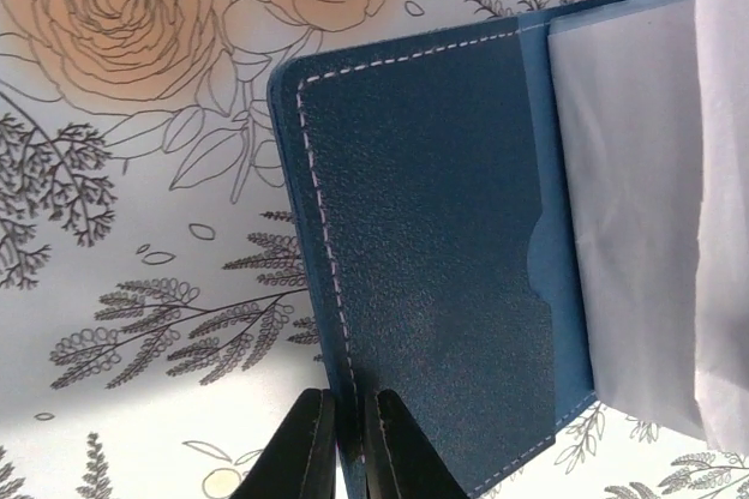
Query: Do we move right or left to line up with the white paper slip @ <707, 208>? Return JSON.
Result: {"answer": "right"}
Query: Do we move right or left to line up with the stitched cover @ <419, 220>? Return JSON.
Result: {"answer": "right"}
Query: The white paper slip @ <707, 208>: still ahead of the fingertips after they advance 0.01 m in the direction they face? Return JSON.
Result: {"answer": true}
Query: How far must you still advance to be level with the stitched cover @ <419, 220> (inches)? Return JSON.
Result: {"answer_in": 0.9}
